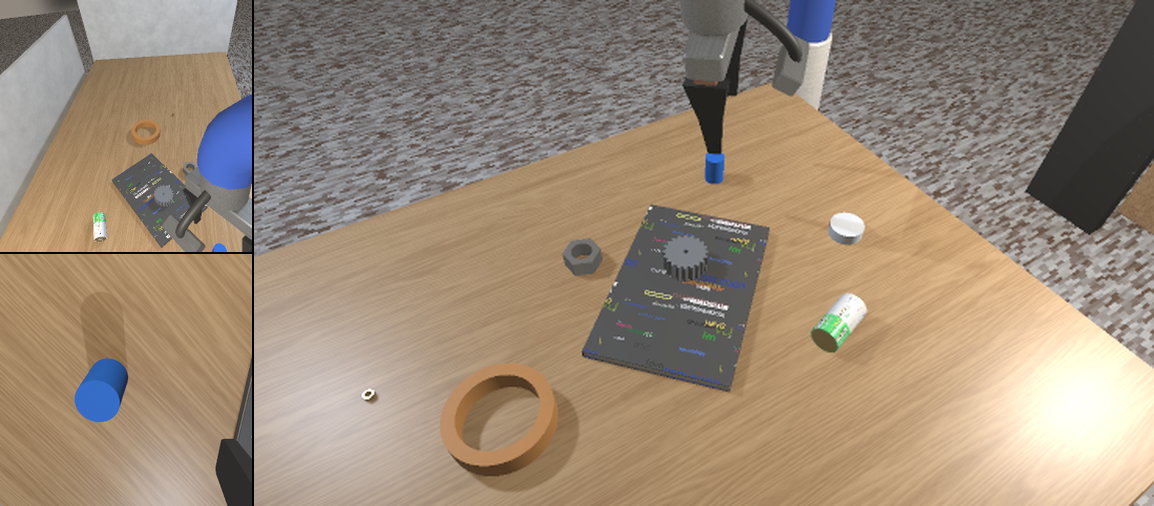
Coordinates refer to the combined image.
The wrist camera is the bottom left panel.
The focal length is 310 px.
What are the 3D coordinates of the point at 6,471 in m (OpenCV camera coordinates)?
(-0.098, 0.075, 0.252)

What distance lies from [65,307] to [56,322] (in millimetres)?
12

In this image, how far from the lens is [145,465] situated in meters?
0.231

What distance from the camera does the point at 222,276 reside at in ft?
0.578

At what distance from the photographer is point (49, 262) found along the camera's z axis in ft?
0.604

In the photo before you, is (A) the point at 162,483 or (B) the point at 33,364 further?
(A) the point at 162,483

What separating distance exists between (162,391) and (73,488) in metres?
0.111

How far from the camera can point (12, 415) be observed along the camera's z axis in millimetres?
230

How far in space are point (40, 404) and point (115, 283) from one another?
10.0 cm

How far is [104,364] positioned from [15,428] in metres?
0.095

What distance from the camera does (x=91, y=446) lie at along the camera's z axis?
23.1cm

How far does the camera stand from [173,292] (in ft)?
0.598

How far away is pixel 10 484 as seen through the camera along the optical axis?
257mm

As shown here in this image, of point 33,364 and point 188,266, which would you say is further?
point 33,364

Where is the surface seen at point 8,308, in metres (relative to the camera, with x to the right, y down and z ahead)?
(-0.077, -0.047, 0.198)

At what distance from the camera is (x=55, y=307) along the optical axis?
194 millimetres
